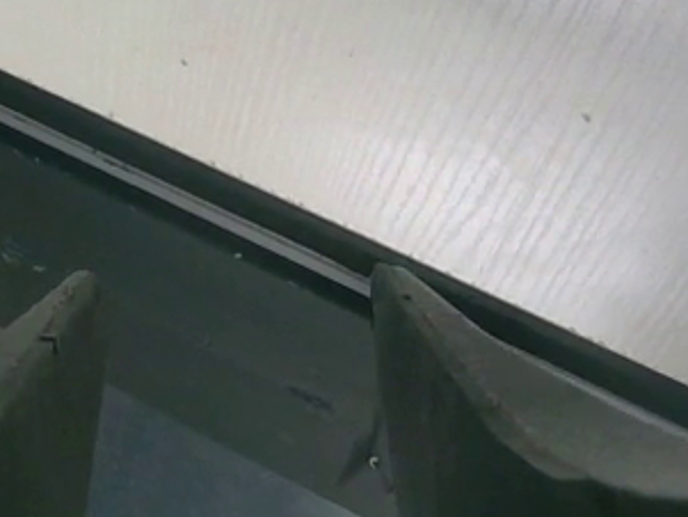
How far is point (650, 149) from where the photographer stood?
271 millimetres

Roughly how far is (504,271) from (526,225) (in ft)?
0.074

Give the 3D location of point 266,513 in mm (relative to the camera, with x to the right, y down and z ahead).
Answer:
(-41, 133, 478)

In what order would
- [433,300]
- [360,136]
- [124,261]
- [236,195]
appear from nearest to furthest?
[433,300], [360,136], [236,195], [124,261]

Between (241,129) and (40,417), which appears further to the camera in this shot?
(241,129)

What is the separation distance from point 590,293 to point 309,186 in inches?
4.06

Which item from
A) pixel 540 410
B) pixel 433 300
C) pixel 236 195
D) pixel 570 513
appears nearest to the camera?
pixel 570 513

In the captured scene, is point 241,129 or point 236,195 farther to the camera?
point 236,195

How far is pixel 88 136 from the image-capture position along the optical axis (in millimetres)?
348

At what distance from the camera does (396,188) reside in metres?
0.312

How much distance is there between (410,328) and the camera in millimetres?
121

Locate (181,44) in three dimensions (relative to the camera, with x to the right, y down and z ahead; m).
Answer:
(-0.056, -0.074, 0.301)

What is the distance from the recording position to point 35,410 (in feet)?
0.324

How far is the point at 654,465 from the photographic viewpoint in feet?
0.241

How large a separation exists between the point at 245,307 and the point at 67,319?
26.1cm

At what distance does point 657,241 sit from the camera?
29.1cm

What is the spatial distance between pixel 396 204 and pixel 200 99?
0.079 metres

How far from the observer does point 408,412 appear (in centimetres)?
12.5

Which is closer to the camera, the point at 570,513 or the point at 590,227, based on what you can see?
the point at 570,513

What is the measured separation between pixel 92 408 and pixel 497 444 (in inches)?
2.97

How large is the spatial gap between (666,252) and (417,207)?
0.080 m

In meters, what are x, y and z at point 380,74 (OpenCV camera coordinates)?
(0.011, -0.059, 0.283)

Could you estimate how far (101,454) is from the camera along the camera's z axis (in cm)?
50.5
